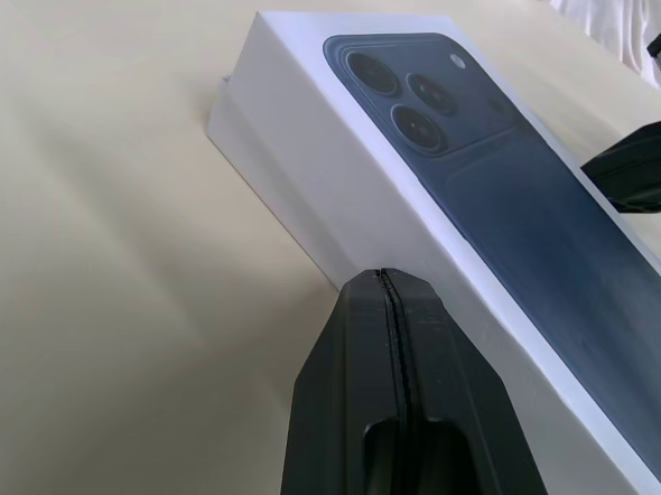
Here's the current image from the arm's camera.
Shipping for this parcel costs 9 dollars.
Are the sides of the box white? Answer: Yes, the sides of the box are white.
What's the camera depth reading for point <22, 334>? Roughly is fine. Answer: 83 mm
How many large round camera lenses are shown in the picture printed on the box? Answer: Three
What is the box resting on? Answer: The box is resting on a plain cream-coloured surface.
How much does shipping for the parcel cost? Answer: 9 dollars
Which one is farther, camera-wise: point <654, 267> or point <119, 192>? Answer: Point <654, 267>
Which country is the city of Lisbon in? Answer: Portugal
